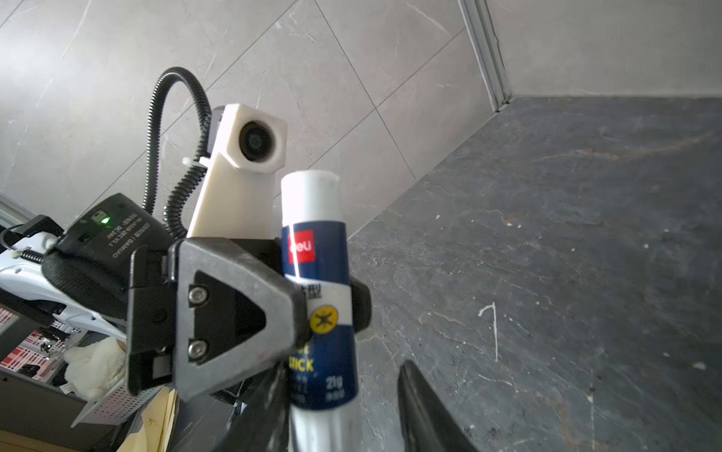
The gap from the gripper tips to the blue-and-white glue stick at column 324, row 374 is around 15 millimetres.
